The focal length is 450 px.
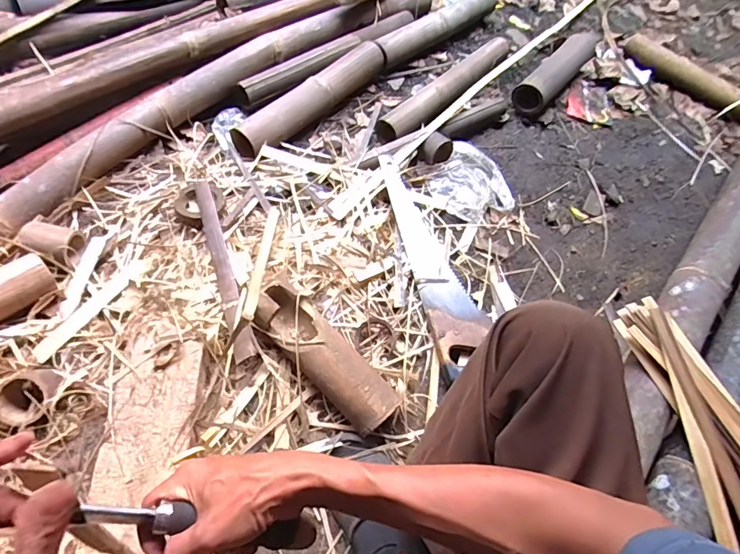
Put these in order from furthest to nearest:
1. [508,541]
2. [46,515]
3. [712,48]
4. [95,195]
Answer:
[712,48], [95,195], [508,541], [46,515]

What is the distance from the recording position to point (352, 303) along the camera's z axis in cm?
81.2

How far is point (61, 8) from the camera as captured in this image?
0.968m

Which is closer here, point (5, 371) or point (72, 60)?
point (5, 371)

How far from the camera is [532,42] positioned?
1318mm

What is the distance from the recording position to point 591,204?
3.390 feet

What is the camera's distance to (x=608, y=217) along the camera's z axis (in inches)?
40.08

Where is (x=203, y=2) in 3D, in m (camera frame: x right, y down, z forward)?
(-0.413, -0.683, 1.120)

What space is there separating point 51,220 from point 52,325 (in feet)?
0.724

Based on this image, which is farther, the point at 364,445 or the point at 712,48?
the point at 712,48

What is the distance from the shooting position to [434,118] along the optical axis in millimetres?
1022

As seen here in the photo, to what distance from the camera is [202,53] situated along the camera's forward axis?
3.345 feet

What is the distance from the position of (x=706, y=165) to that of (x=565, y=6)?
70.1 centimetres

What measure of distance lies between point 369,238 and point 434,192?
22.1 cm

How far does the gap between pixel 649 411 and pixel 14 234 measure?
107.3 centimetres

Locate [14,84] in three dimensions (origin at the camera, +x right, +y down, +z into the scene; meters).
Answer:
(-0.734, -0.397, 0.930)

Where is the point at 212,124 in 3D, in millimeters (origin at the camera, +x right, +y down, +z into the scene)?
(-345, -334, 988)

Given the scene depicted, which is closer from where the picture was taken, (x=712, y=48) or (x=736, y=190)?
(x=736, y=190)

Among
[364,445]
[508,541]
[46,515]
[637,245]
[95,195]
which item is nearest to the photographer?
[46,515]

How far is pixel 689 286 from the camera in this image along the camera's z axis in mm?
775

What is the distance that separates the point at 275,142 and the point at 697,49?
1468 mm

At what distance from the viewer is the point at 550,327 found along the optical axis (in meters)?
0.401

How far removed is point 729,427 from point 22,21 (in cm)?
149.1
